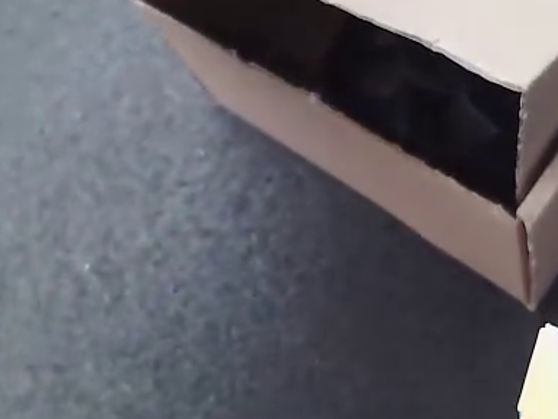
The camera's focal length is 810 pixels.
Which one is more distant from the lens: point 41,229 or the box located at 371,174? Use a full sentence.
=> Comparing point 41,229 with the box located at 371,174, the object at greater depth is point 41,229.
the depth at point 313,58? A rough figure will do. Use a full sentence.
=> Seen from the camera, point 313,58 lies at a depth of 35 cm.
Does the gap between the lens and point 436,322 exceed 19 cm? (Y/N)
=> Y
How far from the box located at 371,174 is the cooling fan located at 410,80? A rough figure will do. Use a full sentence.
=> The 3D distance between the cooling fan located at 410,80 and the box located at 371,174 comes to 6 cm.
What's the depth of the cooling fan located at 410,80 in this frame? A rough figure will do. Use a full sentence.
=> The cooling fan located at 410,80 has a depth from the camera of 31 cm.
In the actual world, point 313,58 is how far from point 47,184? A rough figure will do. Use a full sentence.
=> distance from point 313,58 to point 47,184 is roughly 14 cm
Looking at this photo, is point 551,250 farther from the camera than point 110,61? (Y/N)
=> N
